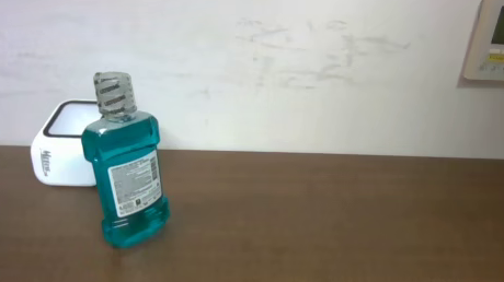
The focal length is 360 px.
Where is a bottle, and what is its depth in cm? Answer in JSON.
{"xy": [121, 138], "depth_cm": 33.4}
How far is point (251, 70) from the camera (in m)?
0.56
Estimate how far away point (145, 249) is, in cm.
38.3
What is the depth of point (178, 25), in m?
0.53
